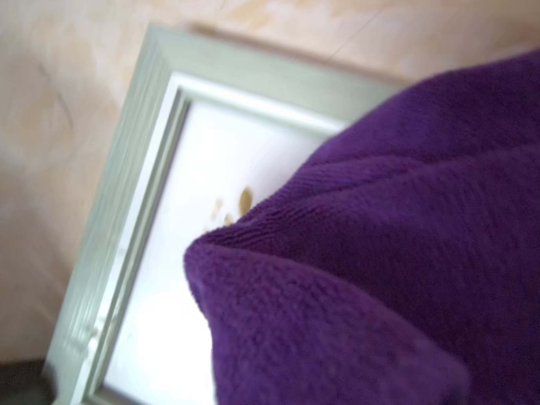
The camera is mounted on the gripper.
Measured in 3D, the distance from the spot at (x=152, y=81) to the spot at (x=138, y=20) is 0.045 metres.
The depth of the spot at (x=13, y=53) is 0.146 metres.
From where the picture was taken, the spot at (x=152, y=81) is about 0.119 metres away.
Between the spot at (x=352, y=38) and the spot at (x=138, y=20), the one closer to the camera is the spot at (x=352, y=38).
